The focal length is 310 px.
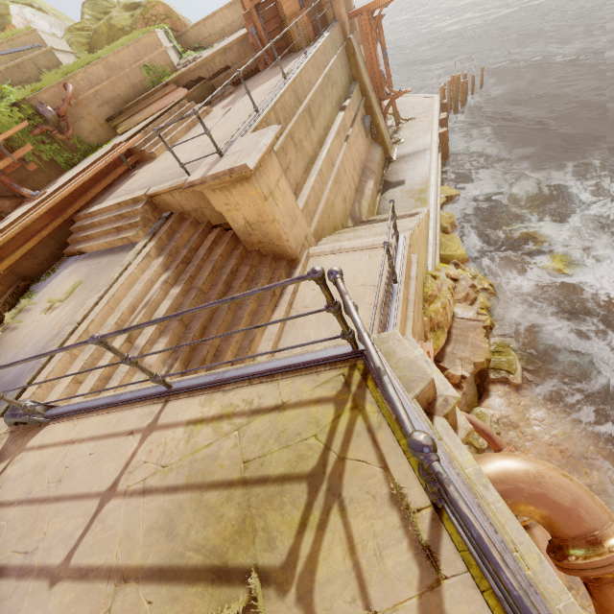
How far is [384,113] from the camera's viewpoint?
50.0 ft

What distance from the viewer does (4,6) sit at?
1498cm

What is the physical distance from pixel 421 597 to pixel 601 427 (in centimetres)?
853

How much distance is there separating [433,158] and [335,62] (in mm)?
5842

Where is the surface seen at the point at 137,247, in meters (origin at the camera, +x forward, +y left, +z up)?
(6.56, 3.62, 1.26)

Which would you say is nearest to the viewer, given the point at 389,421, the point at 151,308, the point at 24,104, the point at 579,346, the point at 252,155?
the point at 389,421

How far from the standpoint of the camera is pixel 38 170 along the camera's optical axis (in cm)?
975

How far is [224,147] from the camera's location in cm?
630

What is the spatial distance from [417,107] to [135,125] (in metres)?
15.6

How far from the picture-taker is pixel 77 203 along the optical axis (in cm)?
821

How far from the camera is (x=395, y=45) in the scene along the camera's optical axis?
38469 mm

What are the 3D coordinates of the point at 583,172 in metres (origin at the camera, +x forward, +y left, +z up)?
(13.27, -11.97, 5.83)

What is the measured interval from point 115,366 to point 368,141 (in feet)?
46.7

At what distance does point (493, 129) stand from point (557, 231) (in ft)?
34.6

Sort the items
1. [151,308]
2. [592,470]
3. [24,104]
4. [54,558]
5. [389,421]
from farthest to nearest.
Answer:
[24,104], [592,470], [151,308], [54,558], [389,421]

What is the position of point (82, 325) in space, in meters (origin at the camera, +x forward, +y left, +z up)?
(5.36, 3.91, -0.33)

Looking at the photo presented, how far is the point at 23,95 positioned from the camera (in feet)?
30.8

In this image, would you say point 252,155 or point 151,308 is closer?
point 252,155

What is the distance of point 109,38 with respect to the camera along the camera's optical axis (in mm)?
14406

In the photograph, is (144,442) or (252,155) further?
(252,155)

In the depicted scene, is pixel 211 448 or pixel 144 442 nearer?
pixel 211 448

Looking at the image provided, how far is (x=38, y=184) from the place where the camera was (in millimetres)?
9805

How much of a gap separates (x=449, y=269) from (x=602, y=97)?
15.0 meters
